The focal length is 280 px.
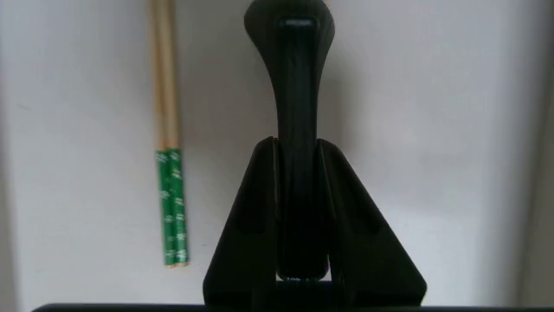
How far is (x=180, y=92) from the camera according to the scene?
17.9cm

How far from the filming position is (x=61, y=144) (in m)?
0.18

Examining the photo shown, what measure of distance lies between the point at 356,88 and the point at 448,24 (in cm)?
6.5

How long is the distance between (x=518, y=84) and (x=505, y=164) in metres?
0.05

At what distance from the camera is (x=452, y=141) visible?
0.18 metres

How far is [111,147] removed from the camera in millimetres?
189

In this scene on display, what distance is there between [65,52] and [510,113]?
0.921ft

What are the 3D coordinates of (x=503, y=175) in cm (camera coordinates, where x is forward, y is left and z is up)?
(18.2, -14.8, -1.3)

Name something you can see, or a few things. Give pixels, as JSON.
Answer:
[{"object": "black spoon", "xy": [294, 87]}]

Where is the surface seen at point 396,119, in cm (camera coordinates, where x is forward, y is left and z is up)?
(17.6, -7.6, 2.3)

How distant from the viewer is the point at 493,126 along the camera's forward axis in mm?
175

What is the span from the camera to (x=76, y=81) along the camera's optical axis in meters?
0.18

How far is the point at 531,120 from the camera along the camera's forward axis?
0.17m

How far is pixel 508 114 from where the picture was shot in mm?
173

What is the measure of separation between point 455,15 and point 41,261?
1.034ft
